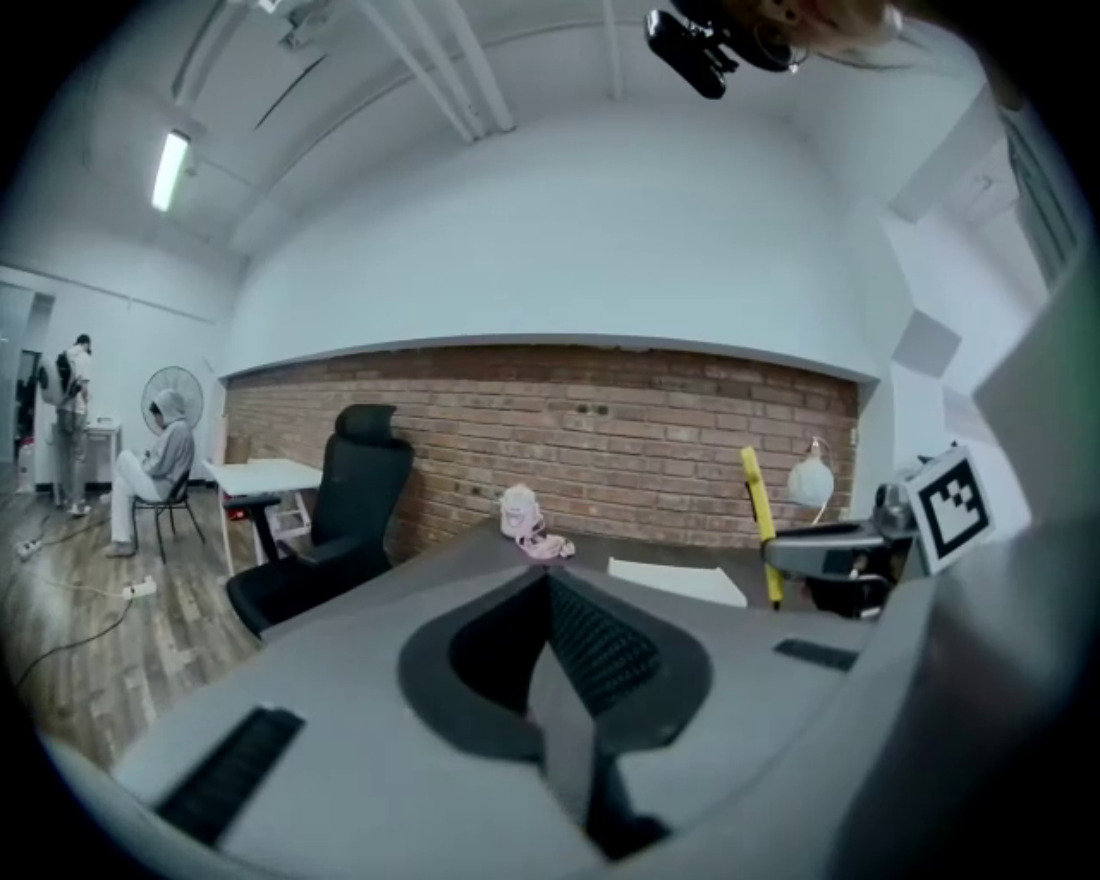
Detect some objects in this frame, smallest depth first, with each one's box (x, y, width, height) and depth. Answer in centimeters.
1. yellow level tool: [741, 447, 43, 163], 19.6 cm
2. white paper sheet: [608, 557, 140, 50], 44.4 cm
3. black chair: [223, 404, 189, 230], 92.9 cm

